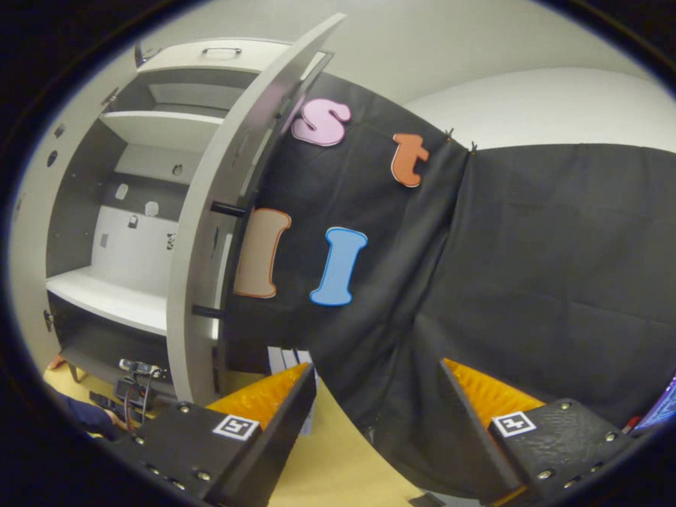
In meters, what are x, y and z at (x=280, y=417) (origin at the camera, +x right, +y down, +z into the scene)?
(-0.029, 0.079, 0.081)

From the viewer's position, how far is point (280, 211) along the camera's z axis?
2.383 ft

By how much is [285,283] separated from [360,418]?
40.15 inches

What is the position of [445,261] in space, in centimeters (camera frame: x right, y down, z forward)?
(46.4, 3.9, 97.9)

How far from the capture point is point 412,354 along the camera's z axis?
1.006 metres

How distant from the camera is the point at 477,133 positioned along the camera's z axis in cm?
105.4

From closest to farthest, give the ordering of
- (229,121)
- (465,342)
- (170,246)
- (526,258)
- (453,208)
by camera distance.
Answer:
(229,121), (170,246), (526,258), (465,342), (453,208)

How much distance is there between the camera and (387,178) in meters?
0.850

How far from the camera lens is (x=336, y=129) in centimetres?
74.1

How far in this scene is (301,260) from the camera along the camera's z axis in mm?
784

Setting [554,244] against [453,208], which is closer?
[554,244]

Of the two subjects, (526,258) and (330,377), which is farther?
(330,377)

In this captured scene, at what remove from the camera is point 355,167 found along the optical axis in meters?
0.796

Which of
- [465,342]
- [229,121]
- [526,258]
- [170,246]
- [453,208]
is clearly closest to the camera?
[229,121]

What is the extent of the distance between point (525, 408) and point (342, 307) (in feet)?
2.781

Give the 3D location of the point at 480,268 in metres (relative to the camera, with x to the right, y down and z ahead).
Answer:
(0.561, 0.064, 0.842)

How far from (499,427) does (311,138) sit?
2.759 ft

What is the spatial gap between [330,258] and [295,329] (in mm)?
315

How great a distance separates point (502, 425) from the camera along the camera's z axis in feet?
0.166

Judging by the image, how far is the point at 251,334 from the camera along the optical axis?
746 mm

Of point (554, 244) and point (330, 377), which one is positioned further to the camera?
point (330, 377)

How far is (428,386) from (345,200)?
3.107 feet

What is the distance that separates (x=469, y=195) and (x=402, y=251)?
45.1 cm
